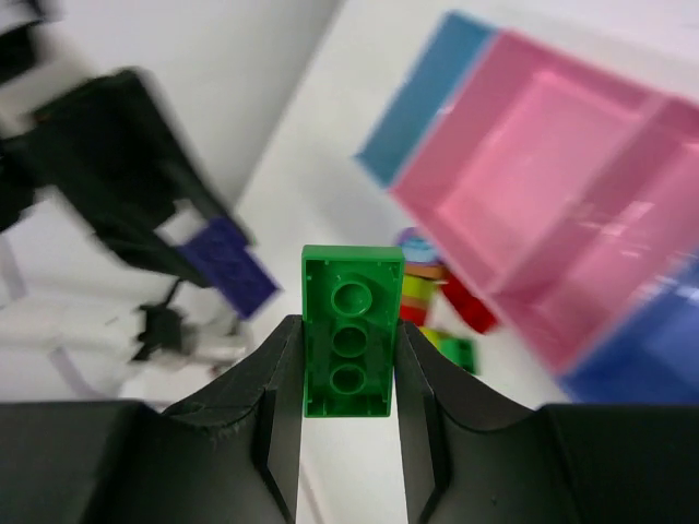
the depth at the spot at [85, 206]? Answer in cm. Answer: Its depth is about 24.9 cm.
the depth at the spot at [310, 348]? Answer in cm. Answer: Its depth is about 14.0 cm.
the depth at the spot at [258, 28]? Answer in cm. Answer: Its depth is about 74.5 cm.
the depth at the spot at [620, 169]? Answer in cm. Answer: Its depth is about 27.1 cm.
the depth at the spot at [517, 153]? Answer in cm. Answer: Its depth is about 39.0 cm.
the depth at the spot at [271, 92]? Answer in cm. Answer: Its depth is about 82.1 cm.
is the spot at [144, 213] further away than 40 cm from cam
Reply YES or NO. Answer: NO
